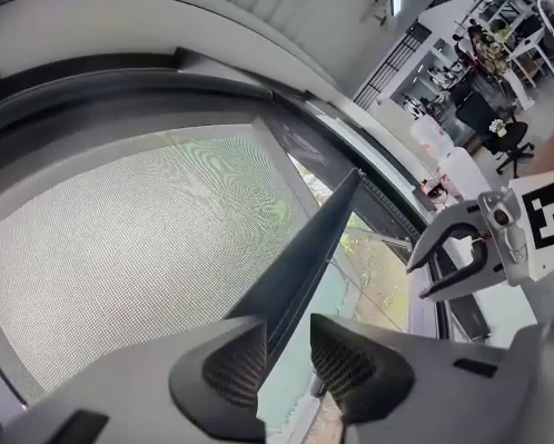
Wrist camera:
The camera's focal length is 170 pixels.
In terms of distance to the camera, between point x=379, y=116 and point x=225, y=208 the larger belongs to point x=379, y=116.
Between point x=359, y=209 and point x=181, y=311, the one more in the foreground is point x=181, y=311.
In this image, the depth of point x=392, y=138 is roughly 224 cm.
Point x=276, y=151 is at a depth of 57 cm.
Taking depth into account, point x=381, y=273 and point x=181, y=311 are 67 cm apart.
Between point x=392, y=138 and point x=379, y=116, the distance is 41 cm.
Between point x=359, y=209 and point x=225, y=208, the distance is 43 cm.
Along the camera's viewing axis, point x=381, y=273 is 57 cm out.
